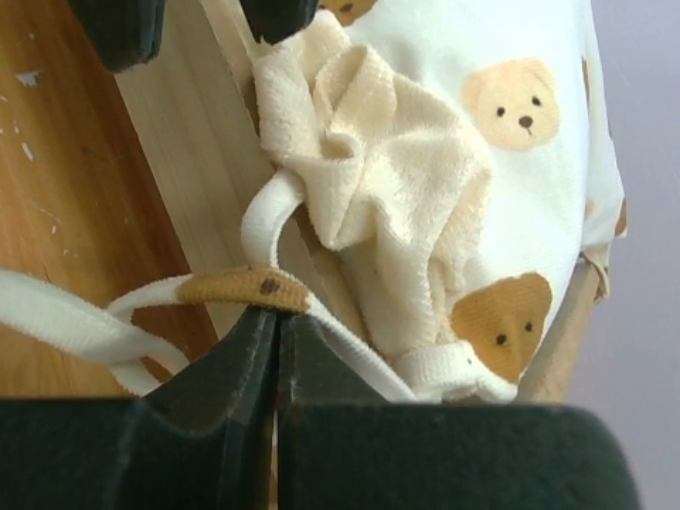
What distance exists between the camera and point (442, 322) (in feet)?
0.531

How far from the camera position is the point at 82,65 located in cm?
28.2

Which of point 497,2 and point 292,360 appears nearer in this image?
point 292,360

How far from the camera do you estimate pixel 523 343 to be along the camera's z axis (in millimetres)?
172

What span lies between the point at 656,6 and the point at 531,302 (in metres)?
0.538

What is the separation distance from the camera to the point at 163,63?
178 millimetres

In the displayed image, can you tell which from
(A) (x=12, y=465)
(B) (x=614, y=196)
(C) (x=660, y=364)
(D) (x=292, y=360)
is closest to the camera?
(A) (x=12, y=465)

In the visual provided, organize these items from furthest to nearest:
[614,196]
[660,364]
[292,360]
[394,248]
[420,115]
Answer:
[660,364], [614,196], [420,115], [394,248], [292,360]

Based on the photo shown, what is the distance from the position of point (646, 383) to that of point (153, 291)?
0.621 metres

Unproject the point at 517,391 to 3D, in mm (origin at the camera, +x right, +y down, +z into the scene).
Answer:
(52, 40, 167)

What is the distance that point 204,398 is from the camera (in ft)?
0.256

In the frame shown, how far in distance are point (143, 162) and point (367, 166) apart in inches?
6.88

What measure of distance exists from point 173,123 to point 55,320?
0.080m

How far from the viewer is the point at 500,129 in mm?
193

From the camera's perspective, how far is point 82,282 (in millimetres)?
232

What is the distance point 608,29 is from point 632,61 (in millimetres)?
43

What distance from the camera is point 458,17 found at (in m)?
0.196

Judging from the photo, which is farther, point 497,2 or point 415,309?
point 497,2

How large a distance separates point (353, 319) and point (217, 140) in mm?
70

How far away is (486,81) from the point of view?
0.632ft

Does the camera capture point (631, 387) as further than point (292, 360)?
Yes

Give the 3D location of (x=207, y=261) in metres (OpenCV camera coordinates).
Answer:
(-0.045, 0.002, 0.185)

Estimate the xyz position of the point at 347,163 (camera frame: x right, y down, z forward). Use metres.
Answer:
(0.002, -0.025, 0.151)
